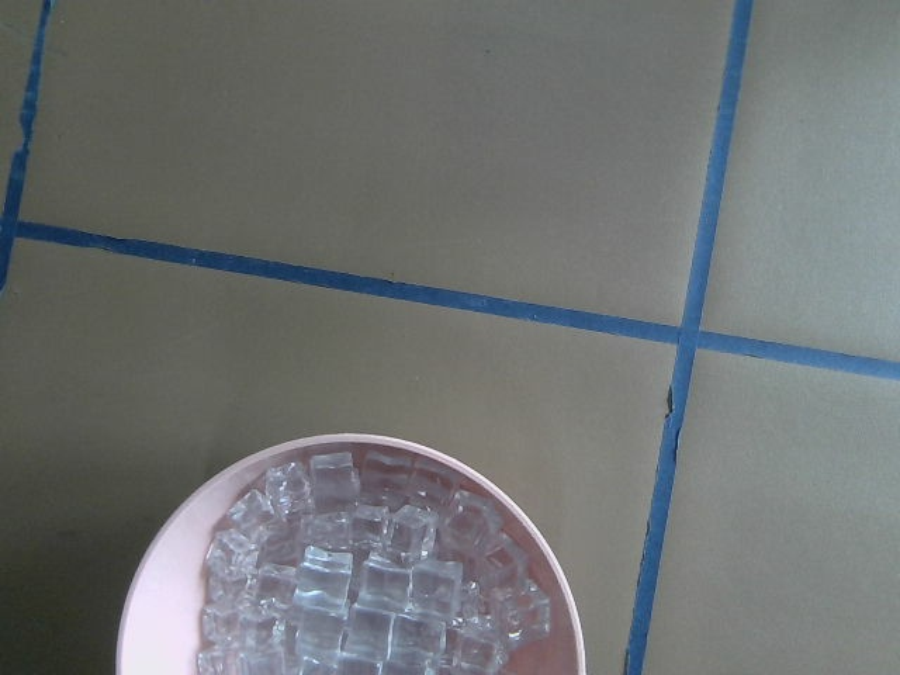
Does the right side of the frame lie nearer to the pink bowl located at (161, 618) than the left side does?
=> no
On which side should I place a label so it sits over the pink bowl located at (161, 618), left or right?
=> left
